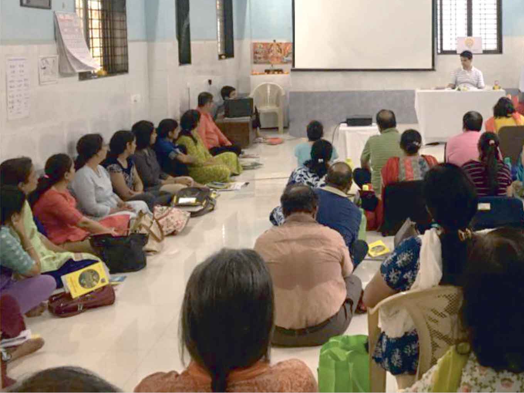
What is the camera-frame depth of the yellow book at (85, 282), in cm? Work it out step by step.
Opposite edges: (63, 289), (108, 272)
True size across the line of sight ≈ 28.0 cm
Size in pixels = sqrt((108 - 63)^2 + (289 - 272)^2) = 48 px
Focal length ≈ 910 px
Depth = focal length * true size / size in pixels = 910 * 28.0 / 48 = 530.8 cm
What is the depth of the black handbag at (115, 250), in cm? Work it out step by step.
Opposite edges: (89, 240), (147, 240)
True size across the line of sight ≈ 39.1 cm
Size in pixels = 147 - 89 = 58 px
Depth = focal length * true size / size in pixels = 910 * 39.1 / 58 = 613.5 cm
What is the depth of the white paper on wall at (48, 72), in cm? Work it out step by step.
Opposite edges: (48, 56), (48, 84)
True size across the line of sight ≈ 21.0 cm
Size in pixels = 84 - 56 = 28 px
Depth = focal length * true size / size in pixels = 910 * 21.0 / 28 = 682.5 cm
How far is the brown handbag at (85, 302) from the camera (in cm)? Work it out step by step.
Opposite edges: (47, 307), (115, 296)
True size across the line of sight ≈ 39.7 cm
Size in pixels = sqrt((115 - 47)^2 + (307 - 296)^2) = 69 px
Depth = focal length * true size / size in pixels = 910 * 39.7 / 69 = 523.6 cm
